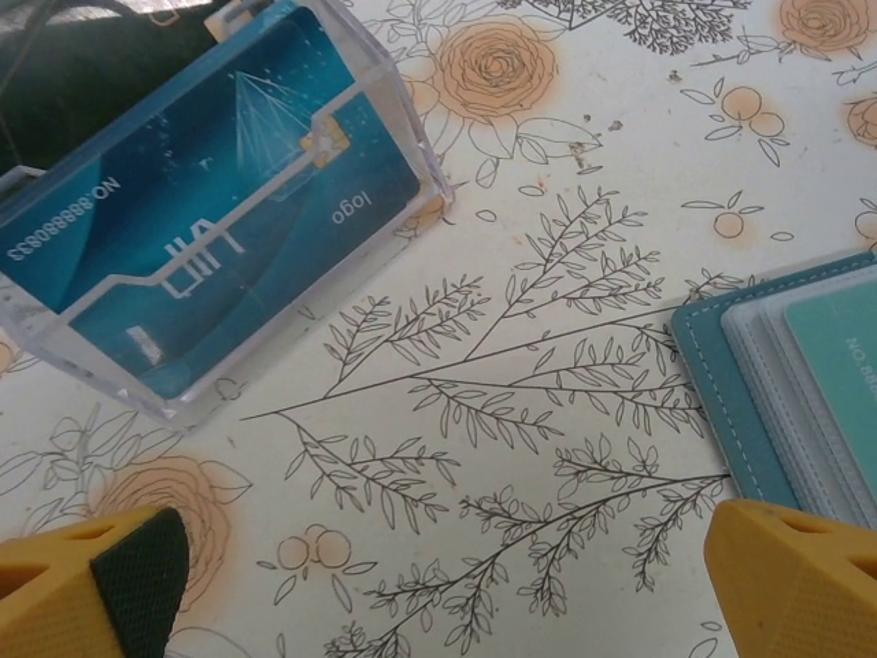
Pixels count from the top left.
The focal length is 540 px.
Checking alignment with the thin teal card seen at 832,325: does the arm go left or right? -> right
Depth of the thin teal card seen at 832,325 from the viewer? Report lengths in cm. A rough figure will do. Leave out the unit. -> 13
